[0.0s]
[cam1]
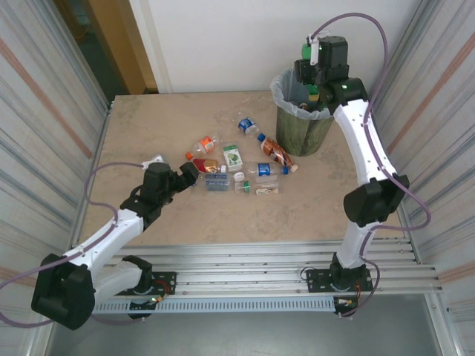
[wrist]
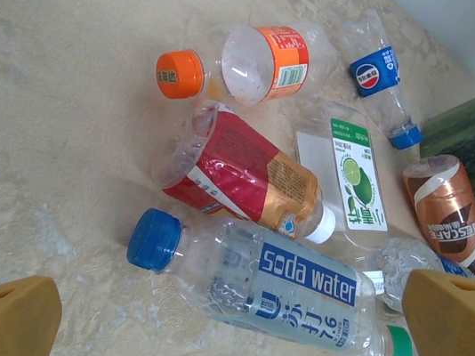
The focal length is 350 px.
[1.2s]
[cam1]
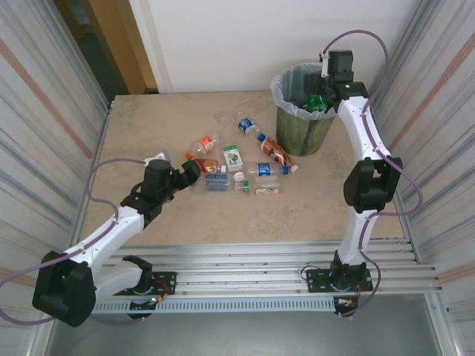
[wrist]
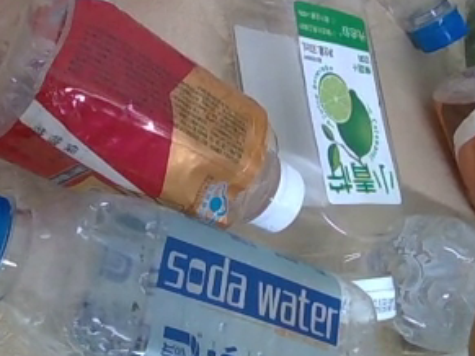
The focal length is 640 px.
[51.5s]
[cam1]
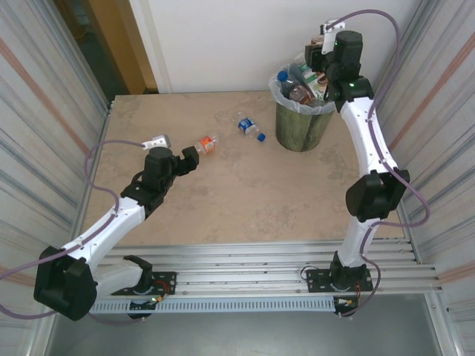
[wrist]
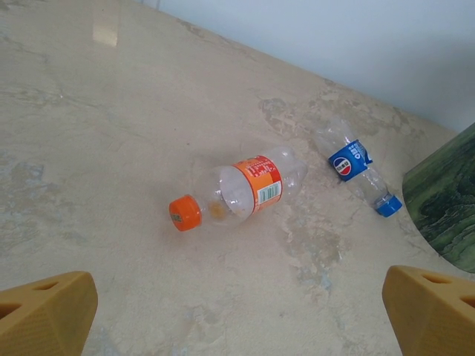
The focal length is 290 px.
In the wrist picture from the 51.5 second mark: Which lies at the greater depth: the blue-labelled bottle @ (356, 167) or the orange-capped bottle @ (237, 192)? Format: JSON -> {"result": "blue-labelled bottle"}
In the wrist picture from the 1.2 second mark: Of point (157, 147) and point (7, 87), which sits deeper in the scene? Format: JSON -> {"result": "point (157, 147)"}
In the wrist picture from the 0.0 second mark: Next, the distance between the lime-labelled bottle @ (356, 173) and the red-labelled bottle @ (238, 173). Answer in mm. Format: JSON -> {"result_mm": 137}
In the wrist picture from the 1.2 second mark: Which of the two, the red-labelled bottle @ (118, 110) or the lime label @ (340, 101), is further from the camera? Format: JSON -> {"result": "lime label"}
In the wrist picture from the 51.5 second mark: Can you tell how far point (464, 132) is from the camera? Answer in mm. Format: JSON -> {"result_mm": 399}
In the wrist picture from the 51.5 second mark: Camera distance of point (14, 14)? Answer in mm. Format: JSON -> {"result_mm": 363}
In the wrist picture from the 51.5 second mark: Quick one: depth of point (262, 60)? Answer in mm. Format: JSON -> {"result_mm": 518}
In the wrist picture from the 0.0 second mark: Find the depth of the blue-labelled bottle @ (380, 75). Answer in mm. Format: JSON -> {"result_mm": 370}
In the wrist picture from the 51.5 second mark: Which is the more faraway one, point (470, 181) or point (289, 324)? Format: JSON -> {"result": "point (470, 181)"}
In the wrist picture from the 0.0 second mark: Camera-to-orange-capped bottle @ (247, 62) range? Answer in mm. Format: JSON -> {"result_mm": 232}
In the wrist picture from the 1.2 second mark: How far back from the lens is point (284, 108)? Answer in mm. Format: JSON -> {"result_mm": 281}
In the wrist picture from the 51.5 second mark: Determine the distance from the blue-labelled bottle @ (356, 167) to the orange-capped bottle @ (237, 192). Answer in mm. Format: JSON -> {"result_mm": 198}
